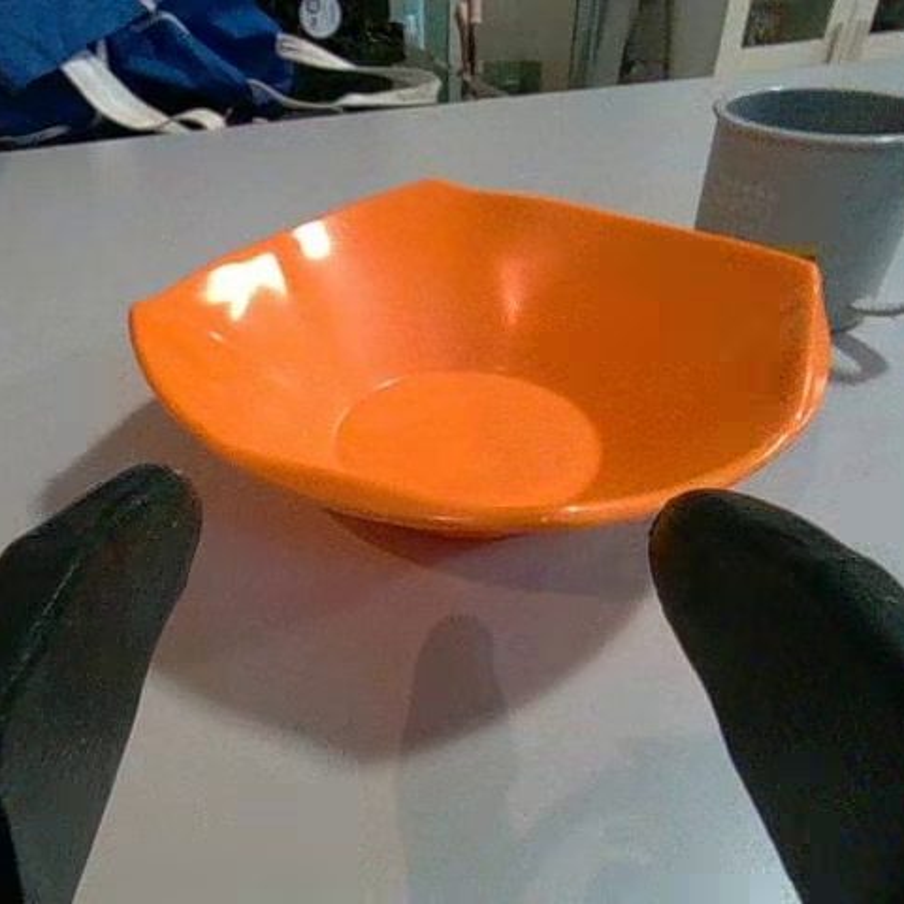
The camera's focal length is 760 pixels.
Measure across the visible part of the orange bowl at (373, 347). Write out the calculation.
Actual span ≈ 18.2 cm
Endpoints: (131, 311), (814, 414)
Apparent span = √((814 − 131)² + (414 − 311)²) = 691 px
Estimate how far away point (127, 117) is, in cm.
67.2
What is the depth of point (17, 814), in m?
0.06
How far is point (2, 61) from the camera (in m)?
0.65
